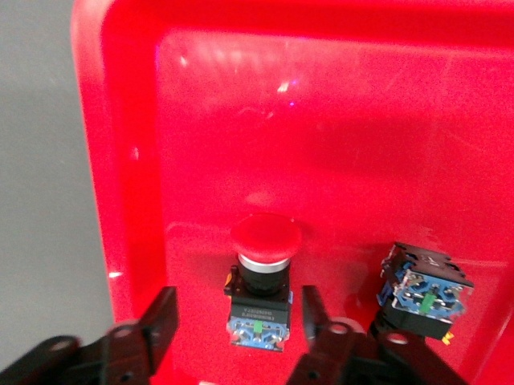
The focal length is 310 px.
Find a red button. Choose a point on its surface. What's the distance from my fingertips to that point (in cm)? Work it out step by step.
Where the fingertips would meet: at (239, 313), depth ≈ 16.4 cm
Red button: at (268, 238), depth ≈ 16.5 cm
Forward = object depth − fingertip depth = 16.5 − 16.4 = 0.1 cm
Right of the fingertips ≈ 1.5 cm
Down from the fingertips ≈ -4.0 cm
Distance = √(forward² + right² + down²) = √(0.1² + 1.5² + (-4.0)²) = 4.3 cm
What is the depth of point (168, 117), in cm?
16.8
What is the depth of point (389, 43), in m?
0.141
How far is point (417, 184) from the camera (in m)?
0.166
